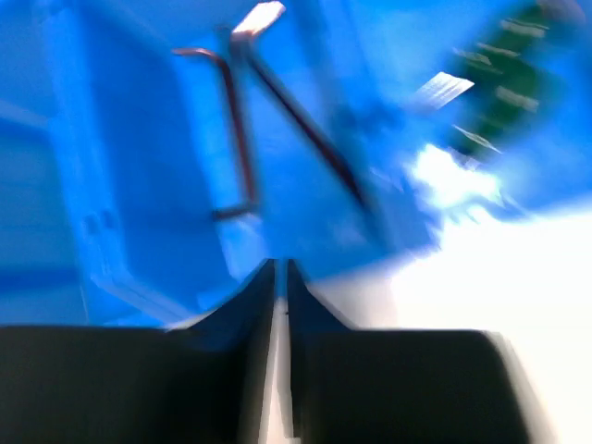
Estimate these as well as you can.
Distance, the blue container located at (111, 185) to point (486, 49) (millimetres)? Tell me briefly. Answer: Estimated: 249 millimeters.
Which is closest to the camera between point (351, 306) and the blue container located at (111, 185)? Tell me briefly. Answer: I'd say the blue container located at (111, 185).
I'd like the distance from the camera to point (155, 239). Measure in millimetres. Tell me briefly. Answer: That's 217 millimeters.
depth from camera for point (486, 49)
Measure in millimetres. Tell me briefly. Answer: Around 236 millimeters.
How far would I have to move to get from point (544, 318) to point (321, 216) in a straight line (millimetres)? Tell me briefly. Answer: About 159 millimeters.
Compute the depth of point (321, 216) in camera coordinates. Measure in millimetres. Tell me briefly. Answer: Roughly 268 millimeters.
Estimate the distance between the camera and point (544, 318). Measure in millimetres. Tell me briefly. Answer: Around 227 millimeters.
